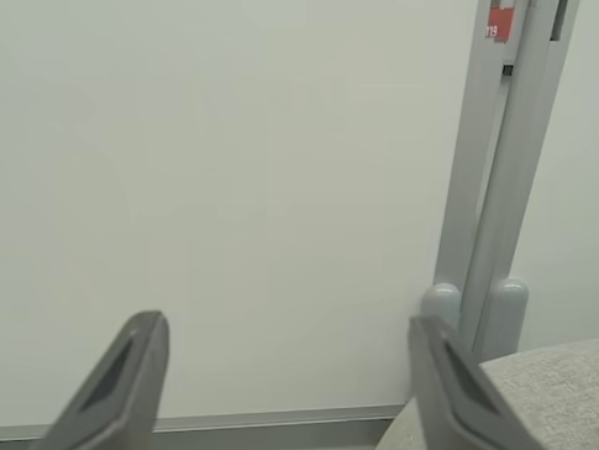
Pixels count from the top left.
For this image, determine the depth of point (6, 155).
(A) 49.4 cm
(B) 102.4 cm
A

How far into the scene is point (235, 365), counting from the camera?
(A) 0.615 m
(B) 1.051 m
A

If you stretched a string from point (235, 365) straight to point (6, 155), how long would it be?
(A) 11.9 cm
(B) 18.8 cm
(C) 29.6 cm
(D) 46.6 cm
C

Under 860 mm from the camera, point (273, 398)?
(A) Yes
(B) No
A

